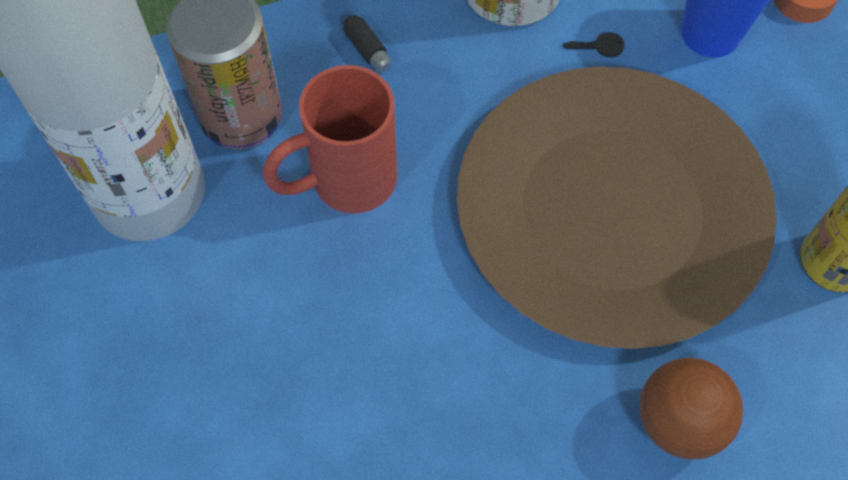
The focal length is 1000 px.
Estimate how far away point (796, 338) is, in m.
0.72
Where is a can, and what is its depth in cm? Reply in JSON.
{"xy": [226, 69], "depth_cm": 69.1}
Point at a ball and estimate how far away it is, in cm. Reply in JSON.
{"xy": [691, 408], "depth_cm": 63.3}
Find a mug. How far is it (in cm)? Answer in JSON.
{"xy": [344, 118], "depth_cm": 75.8}
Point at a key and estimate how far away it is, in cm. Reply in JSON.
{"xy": [601, 44], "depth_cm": 83.0}
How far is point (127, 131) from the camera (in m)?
0.63
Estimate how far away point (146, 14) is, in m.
1.31
